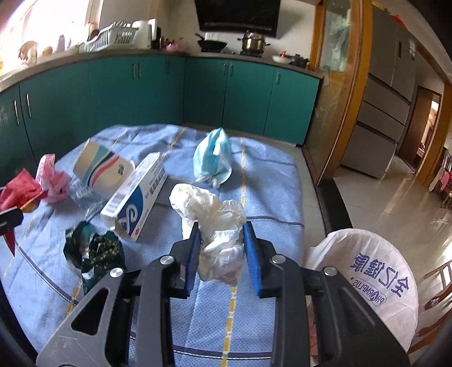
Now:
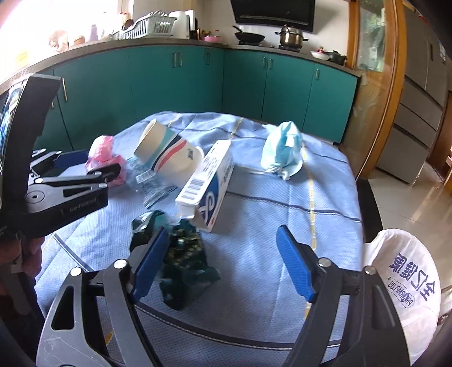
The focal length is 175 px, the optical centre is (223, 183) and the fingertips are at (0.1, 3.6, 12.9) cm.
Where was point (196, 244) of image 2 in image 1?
[112, 248]
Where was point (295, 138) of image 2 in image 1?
[223, 145]
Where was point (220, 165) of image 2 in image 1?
[144, 179]
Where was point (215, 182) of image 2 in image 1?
[138, 195]
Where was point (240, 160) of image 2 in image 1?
[175, 171]
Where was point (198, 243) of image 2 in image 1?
[114, 248]
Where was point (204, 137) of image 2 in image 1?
[143, 151]
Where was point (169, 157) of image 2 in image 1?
[100, 174]
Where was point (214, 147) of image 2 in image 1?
[144, 161]
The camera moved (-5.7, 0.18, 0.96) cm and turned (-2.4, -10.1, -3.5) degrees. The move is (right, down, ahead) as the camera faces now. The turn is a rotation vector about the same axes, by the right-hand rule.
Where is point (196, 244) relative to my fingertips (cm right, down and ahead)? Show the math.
Match in image 1: (112, 248)
Lens distortion: too large to triangulate
Estimated depth: about 13.1 cm
Right of the camera: about -2.2 cm
Down from the camera: about 4.8 cm
From the fingertips = (right, down, depth) - fingertips = (-2.2, 4.8, 13.1) - (0.1, 3.6, 12.9) = (-2.3, 1.2, 0.2) cm
Is that point where the fingertips would close? maybe
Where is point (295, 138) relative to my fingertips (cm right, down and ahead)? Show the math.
Match in image 1: (223, 145)
Lens distortion: too large to triangulate
Estimated depth: about 22.9 cm
Right of the camera: about 10.3 cm
Down from the camera: about -6.4 cm
From the fingertips = (right, down, depth) - fingertips = (10.3, -6.4, 22.9) - (0.1, 3.6, 12.9) = (10.2, -10.0, 10.0) cm
Is that point where the fingertips would close? no
